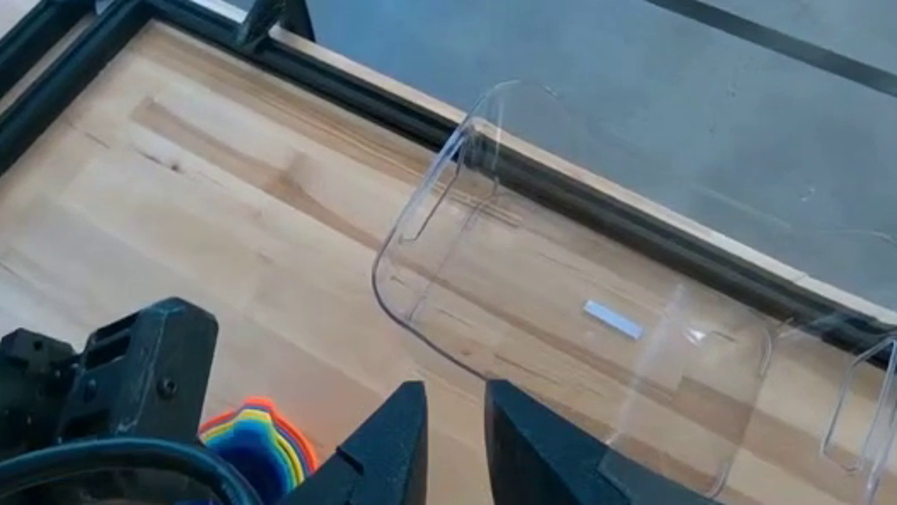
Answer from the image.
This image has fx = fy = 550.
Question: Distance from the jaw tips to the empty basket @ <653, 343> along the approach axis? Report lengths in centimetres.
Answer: The approach-axis offset between the TCP and the empty basket @ <653, 343> is 25.1 cm.

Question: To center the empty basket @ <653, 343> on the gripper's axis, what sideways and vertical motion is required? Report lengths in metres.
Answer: Aligning the claw with the empty basket @ <653, 343> in the gripper frame takes 0.159 m to the right and 0.099 m down.

